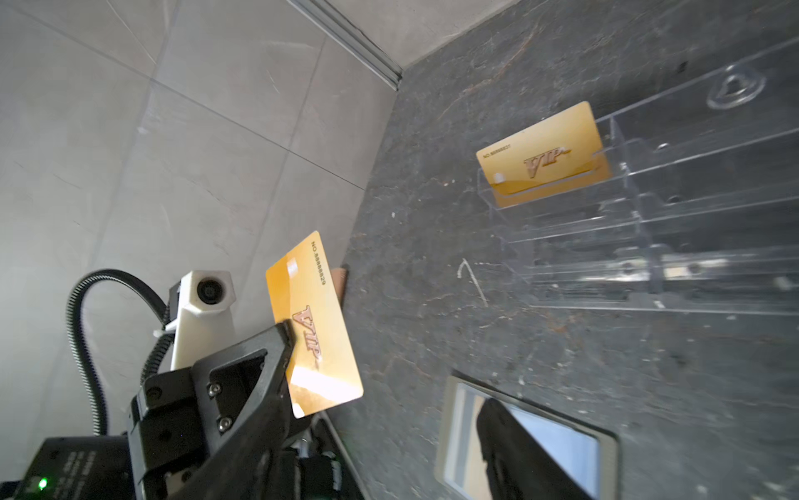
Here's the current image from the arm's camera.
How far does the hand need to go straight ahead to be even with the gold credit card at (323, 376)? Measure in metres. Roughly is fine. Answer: 0.04
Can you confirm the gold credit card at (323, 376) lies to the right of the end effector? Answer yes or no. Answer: No
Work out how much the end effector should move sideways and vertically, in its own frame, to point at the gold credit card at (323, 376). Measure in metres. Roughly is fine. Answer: left: 0.03 / down: 0.03
